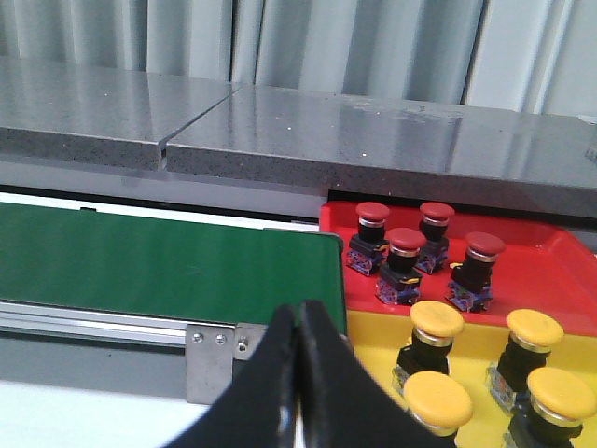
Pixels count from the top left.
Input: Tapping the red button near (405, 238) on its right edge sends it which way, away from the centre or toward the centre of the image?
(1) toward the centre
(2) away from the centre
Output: 1
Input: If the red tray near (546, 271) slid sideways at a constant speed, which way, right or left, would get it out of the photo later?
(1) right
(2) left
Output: 2
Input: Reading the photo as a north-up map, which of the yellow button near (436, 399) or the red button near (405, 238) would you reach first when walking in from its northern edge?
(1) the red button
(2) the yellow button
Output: 1
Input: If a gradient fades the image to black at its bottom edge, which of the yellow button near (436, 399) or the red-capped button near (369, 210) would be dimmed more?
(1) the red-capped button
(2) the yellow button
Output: 2
